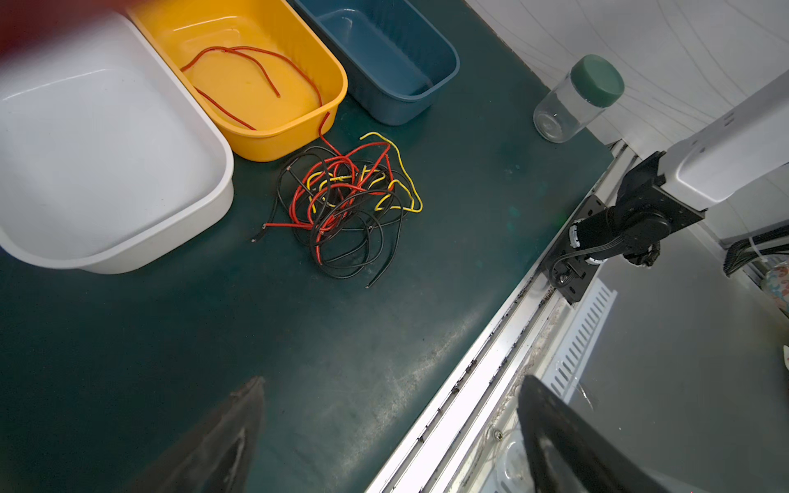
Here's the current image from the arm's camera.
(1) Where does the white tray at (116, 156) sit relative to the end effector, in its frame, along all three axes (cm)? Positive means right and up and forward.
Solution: [-28.4, 2.9, 23.6]
